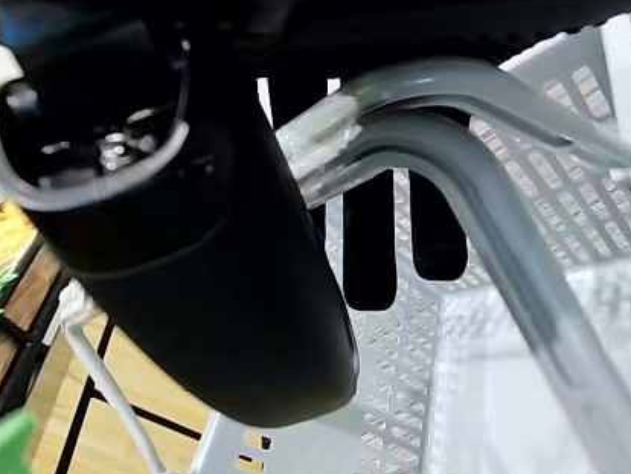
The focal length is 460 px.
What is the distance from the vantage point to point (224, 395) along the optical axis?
0.07 m

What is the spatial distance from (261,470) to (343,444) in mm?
72

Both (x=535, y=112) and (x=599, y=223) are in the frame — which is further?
(x=599, y=223)

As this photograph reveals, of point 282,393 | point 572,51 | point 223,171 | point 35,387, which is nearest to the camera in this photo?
point 223,171

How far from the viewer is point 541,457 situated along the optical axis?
0.33 metres

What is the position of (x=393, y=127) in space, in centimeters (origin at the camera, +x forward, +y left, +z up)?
(7.4, -1.3, 1.8)

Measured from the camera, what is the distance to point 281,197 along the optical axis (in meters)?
0.06

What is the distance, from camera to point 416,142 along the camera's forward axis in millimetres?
74

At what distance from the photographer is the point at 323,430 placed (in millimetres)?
347

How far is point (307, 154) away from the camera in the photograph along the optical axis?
0.08 metres

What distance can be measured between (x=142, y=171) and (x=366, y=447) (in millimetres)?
363

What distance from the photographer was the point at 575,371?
0.08 m

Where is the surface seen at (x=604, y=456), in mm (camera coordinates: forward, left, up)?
(92, -58, -44)

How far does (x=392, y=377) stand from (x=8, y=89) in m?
0.38

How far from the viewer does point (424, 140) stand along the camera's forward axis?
0.243 feet

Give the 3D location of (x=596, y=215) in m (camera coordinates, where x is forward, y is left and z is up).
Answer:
(0.315, -0.198, 0.015)

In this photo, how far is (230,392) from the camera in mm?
69

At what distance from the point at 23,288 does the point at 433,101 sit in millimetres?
756

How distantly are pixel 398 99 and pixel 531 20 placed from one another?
22mm

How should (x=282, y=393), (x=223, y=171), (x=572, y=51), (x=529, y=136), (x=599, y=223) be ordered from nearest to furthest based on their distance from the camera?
1. (x=223, y=171)
2. (x=282, y=393)
3. (x=529, y=136)
4. (x=572, y=51)
5. (x=599, y=223)

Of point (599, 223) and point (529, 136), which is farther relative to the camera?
point (599, 223)

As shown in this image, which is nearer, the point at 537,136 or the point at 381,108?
the point at 381,108

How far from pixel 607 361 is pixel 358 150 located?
6.2cm
